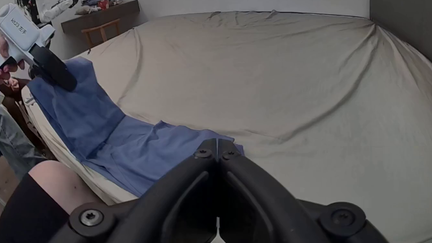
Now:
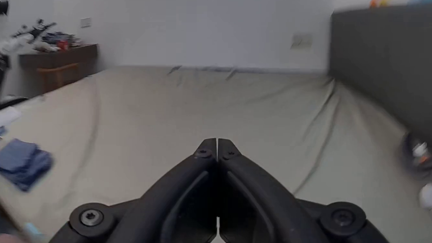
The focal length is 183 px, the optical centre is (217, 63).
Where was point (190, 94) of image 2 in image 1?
[230, 33]
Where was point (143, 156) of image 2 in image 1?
[181, 80]
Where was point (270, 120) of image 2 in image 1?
[307, 53]
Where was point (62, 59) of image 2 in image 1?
[104, 17]
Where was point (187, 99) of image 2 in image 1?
[226, 36]
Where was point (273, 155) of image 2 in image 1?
[308, 80]
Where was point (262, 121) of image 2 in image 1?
[299, 53]
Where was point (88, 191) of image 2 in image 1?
[126, 111]
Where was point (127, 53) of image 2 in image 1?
[167, 3]
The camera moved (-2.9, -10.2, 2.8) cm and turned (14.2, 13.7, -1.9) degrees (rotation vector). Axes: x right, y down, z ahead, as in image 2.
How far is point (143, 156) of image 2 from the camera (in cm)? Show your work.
In image 1: (181, 80)
Lens distortion: too large to triangulate
Depth by eye ~ 51.0 cm
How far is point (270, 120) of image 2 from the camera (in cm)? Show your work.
In image 1: (307, 53)
Lens distortion: too large to triangulate
Depth by eye ~ 80.4 cm
